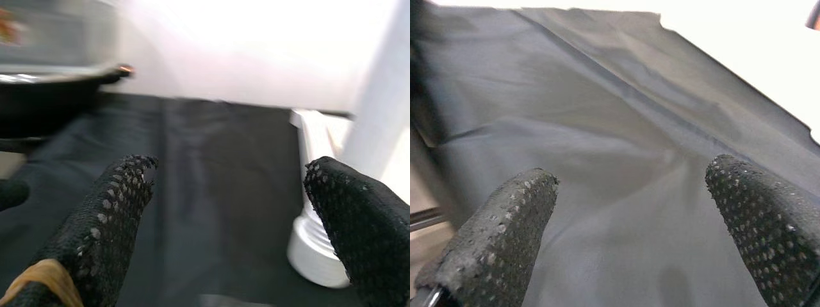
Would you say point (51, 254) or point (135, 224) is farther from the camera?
point (135, 224)
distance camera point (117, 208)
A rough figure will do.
3 inches
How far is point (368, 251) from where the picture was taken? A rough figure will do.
3 inches
